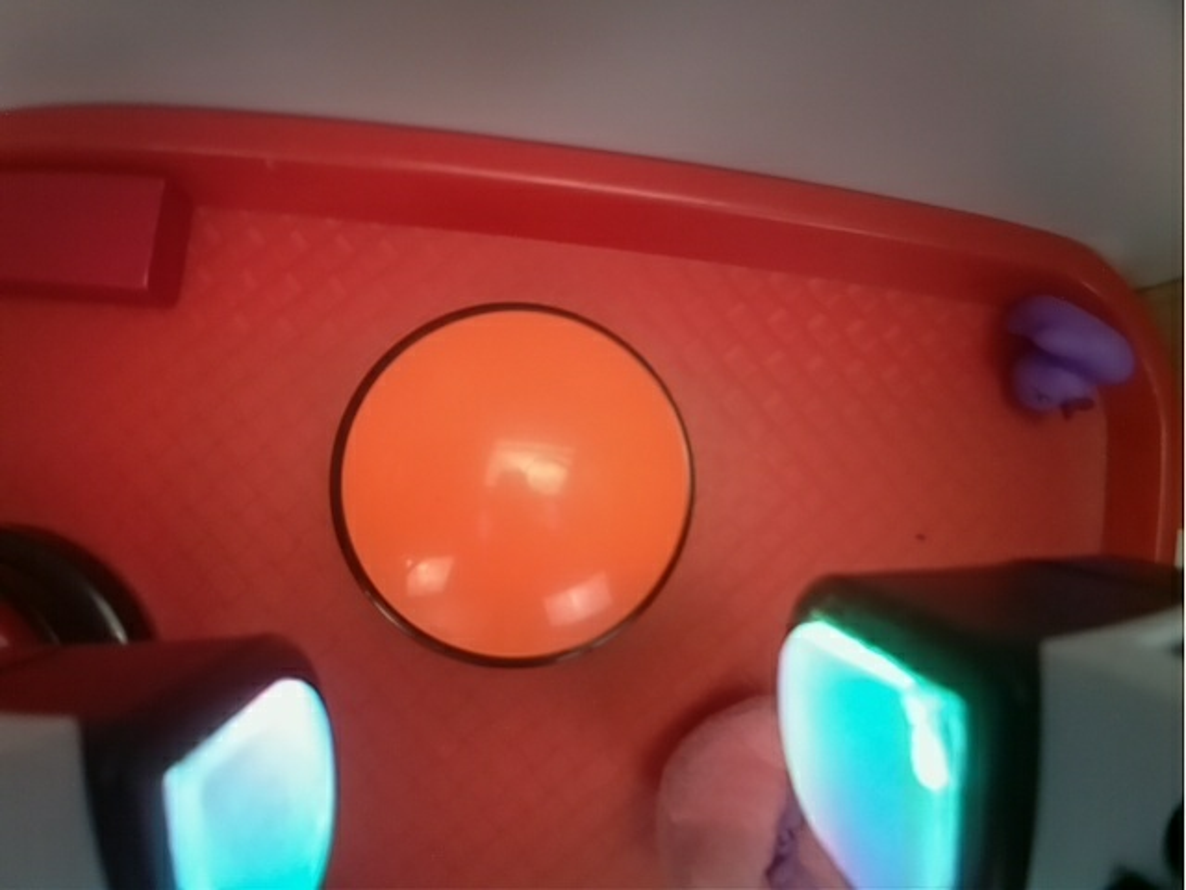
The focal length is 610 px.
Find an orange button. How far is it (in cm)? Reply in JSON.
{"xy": [512, 483], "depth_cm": 12.3}
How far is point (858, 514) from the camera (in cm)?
16.6
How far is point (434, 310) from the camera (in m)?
0.16
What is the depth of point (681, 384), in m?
0.16
